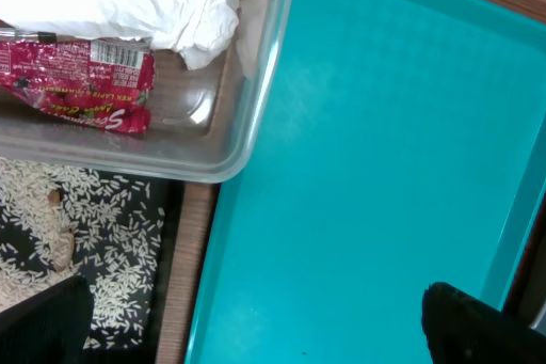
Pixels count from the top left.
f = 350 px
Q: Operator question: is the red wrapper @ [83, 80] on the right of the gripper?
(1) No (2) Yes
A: 1
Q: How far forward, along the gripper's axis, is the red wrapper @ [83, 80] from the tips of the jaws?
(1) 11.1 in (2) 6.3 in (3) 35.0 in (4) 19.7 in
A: 2
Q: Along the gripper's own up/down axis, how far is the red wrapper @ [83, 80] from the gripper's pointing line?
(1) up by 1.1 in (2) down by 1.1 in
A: 1
